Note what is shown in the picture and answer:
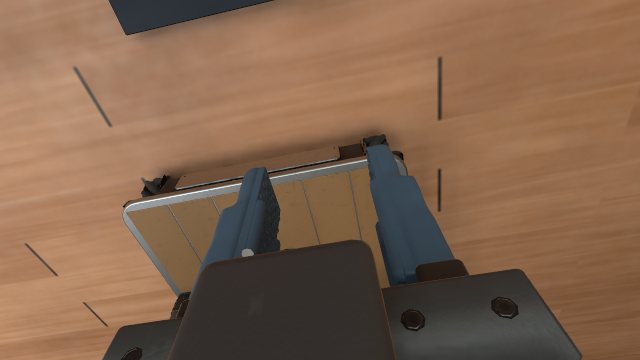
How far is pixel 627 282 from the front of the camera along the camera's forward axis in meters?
1.012

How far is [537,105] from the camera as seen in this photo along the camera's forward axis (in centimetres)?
67.9

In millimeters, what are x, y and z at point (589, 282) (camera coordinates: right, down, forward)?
(849, 323, 1007)

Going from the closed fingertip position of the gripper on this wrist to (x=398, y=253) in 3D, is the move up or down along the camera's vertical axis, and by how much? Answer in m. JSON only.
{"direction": "down", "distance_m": 0.021}

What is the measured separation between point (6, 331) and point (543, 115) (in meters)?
1.714

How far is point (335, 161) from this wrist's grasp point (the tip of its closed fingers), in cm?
44.1

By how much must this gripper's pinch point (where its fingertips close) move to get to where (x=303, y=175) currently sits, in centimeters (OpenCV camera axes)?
(-3.1, -0.9, 43.9)

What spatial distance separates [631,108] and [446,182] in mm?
406

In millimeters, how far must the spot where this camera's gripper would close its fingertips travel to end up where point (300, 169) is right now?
441

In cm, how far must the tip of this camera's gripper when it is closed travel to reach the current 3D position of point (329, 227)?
51.9

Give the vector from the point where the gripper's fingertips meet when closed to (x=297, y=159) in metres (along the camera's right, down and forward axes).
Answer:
(-0.045, -0.041, 0.474)

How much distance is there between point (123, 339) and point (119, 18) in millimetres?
636

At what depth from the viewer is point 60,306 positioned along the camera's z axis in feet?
3.313

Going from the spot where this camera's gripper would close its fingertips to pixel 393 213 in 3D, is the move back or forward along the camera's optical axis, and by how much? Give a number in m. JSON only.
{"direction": "back", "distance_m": 0.052}

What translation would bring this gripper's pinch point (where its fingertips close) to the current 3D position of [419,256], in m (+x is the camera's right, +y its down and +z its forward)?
(0.027, 0.021, -0.070)

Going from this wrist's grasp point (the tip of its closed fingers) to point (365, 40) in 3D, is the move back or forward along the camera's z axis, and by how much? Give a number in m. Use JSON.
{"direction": "forward", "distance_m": 0.442}

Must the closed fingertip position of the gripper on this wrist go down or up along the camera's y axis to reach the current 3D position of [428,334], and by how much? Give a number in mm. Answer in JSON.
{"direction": "down", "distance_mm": 29}

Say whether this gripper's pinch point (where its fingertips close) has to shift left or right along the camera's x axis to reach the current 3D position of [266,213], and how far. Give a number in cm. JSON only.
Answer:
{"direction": "left", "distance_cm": 2.4}

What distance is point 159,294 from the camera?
0.989m

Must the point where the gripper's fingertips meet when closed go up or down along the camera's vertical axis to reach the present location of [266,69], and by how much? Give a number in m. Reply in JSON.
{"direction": "up", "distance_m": 0.216}
